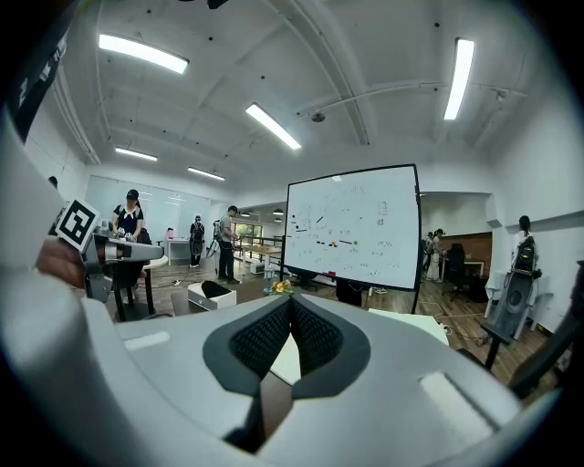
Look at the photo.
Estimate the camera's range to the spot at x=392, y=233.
approximately 85 cm
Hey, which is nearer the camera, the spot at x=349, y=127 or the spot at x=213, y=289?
the spot at x=213, y=289
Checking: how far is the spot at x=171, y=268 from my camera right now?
approximately 296 cm
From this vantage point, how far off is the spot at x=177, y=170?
approximately 383 cm
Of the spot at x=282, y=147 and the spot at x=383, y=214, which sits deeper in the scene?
the spot at x=282, y=147
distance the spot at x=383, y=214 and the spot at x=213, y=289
approximately 119 cm
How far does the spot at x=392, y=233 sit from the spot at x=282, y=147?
approximately 378 cm
